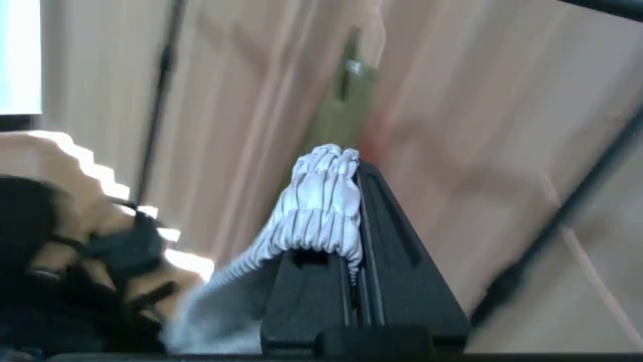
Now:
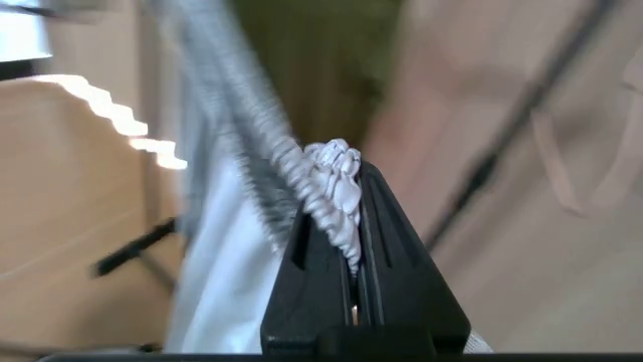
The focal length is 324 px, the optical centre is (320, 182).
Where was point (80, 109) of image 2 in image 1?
[70, 167]
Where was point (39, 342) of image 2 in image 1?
out of view
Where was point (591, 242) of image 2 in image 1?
out of view
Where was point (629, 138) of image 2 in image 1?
out of view
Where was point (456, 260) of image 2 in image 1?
out of view
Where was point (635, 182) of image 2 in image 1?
out of view
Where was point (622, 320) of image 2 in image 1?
out of view
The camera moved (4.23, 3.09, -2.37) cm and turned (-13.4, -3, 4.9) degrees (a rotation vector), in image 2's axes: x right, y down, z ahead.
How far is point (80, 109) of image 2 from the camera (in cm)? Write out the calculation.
Same point in image 1: (70, 167)
Lens distortion: small
Corrected for the turn = (70, 167) rotated by (13.4, 3, -4.9) degrees = (85, 112)
Disparity in x = 85 − 80 = 5 px, too small to triangulate
Depth by eye ≈ 125.6 cm
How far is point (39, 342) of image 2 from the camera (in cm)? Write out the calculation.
Same point in image 1: out of view, so can't triangulate
Depth by eye ≈ 76.4 cm
